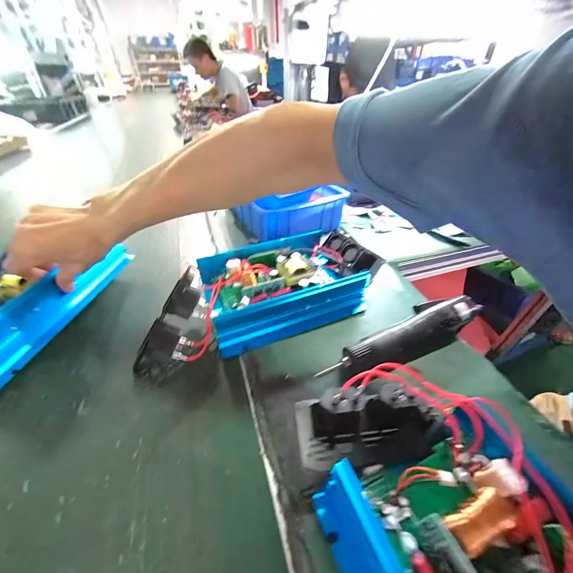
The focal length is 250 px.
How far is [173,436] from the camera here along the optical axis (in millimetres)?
251

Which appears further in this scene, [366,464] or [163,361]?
[163,361]

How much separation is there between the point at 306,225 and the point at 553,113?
0.387 m

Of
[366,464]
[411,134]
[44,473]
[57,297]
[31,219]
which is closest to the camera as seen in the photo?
[411,134]

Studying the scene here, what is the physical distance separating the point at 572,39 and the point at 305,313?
296mm

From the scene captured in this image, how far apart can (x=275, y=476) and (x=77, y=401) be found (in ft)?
0.752

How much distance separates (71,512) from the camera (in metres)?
0.208

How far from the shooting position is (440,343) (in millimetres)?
322

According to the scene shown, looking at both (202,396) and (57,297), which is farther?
(57,297)

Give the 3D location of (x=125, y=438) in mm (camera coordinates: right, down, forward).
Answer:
(-158, 149, 250)

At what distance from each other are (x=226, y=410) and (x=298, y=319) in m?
0.139

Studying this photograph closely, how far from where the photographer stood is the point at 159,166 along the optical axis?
0.247 meters

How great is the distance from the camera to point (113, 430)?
25.5 centimetres

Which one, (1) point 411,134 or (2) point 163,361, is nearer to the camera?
(1) point 411,134

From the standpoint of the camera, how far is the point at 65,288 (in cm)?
33.7

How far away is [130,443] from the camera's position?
24.6 centimetres

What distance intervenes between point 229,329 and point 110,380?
0.148 metres

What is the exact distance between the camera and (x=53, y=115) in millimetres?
1575

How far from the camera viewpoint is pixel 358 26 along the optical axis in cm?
65.0

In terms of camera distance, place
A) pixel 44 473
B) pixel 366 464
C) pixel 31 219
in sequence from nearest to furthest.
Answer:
pixel 366 464, pixel 44 473, pixel 31 219

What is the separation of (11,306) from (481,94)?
1.575 feet

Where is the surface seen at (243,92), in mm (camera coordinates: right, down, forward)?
(-331, -1513, 1984)

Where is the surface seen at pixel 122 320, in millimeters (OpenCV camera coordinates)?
(-240, 50, 373)
